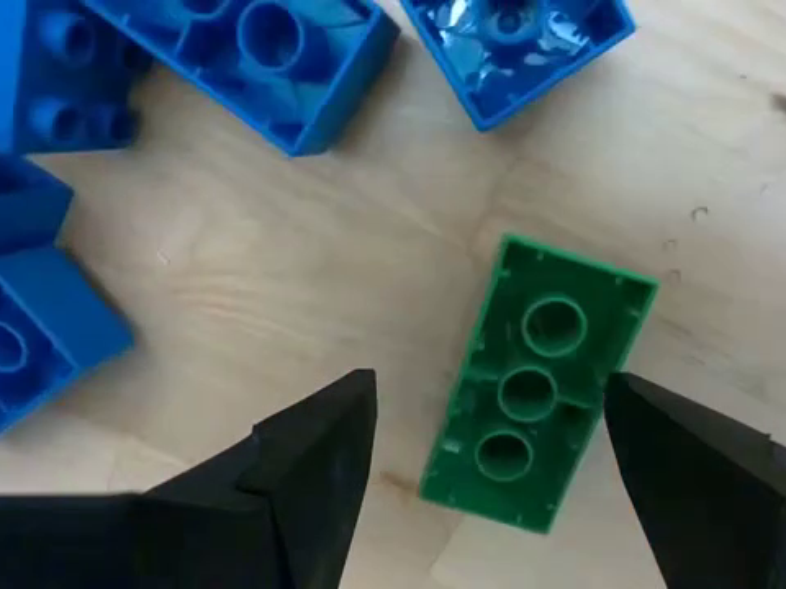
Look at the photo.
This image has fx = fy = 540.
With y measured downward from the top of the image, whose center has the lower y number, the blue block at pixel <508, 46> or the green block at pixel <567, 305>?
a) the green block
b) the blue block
b) the blue block
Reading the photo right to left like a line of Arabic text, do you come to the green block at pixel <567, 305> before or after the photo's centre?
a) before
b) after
a) before
